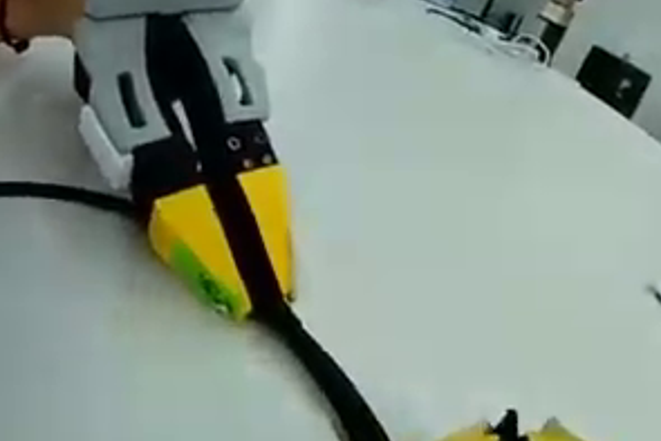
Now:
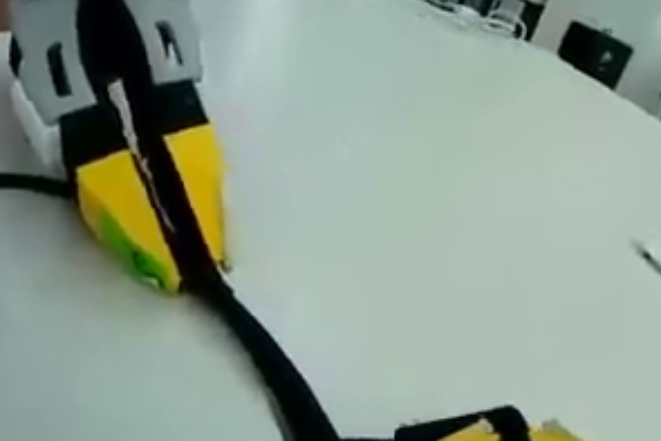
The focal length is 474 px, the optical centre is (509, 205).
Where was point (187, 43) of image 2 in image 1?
[254, 82]
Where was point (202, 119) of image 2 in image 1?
[272, 159]
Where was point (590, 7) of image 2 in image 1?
[611, 33]
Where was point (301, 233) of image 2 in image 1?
[348, 265]
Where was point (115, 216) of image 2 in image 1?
[192, 248]
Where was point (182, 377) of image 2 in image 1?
[249, 399]
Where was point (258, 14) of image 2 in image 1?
[293, 28]
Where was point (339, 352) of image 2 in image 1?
[388, 380]
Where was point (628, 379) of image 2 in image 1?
[636, 414]
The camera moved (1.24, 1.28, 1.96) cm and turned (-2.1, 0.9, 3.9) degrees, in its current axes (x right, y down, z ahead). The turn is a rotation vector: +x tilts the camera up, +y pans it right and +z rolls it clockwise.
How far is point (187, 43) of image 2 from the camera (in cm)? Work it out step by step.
Match in image 1: (254, 82)
Lens distortion: too large to triangulate
Depth by eye ~ 14.3 cm
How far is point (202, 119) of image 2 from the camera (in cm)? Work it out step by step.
Match in image 1: (272, 159)
Lens distortion: too large to triangulate
Depth by eye ~ 13.6 cm
